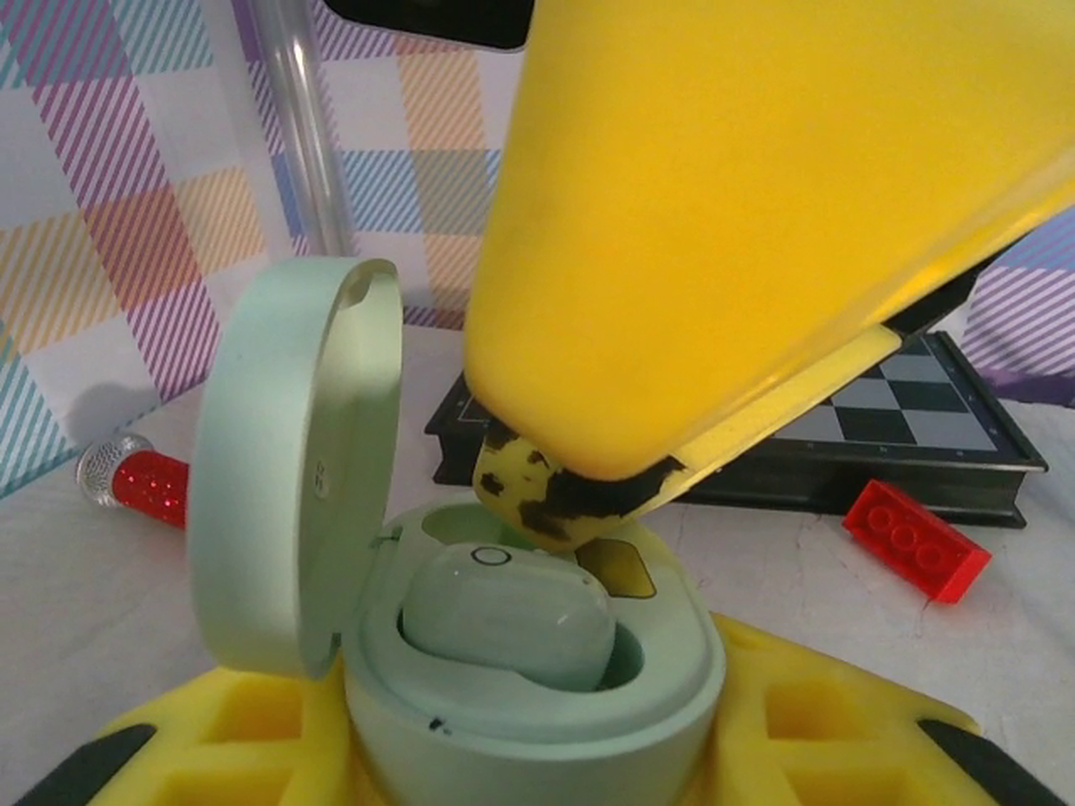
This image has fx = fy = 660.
The mint-green charging case and the silver cap: which of them is farther from the lens?
the silver cap
Not the pixel distance, the real one: how far is the mint-green charging case @ [555, 716] from the folded checkerboard @ [907, 418], in inches? No need to be exact.
16 in
Which is farther out, the red brick or the folded checkerboard?
the folded checkerboard
width check, the red brick vs 0.9 in: is it wider
yes
